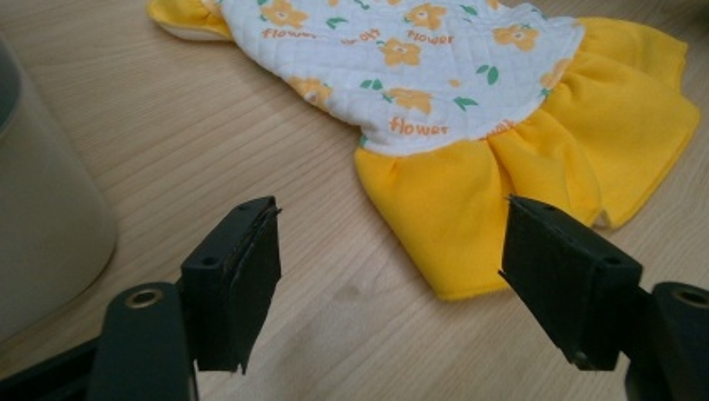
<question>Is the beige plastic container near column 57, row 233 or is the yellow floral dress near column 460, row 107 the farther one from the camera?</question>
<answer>The yellow floral dress.</answer>
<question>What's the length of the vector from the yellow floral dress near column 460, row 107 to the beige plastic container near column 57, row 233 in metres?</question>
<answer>0.186 m.</answer>
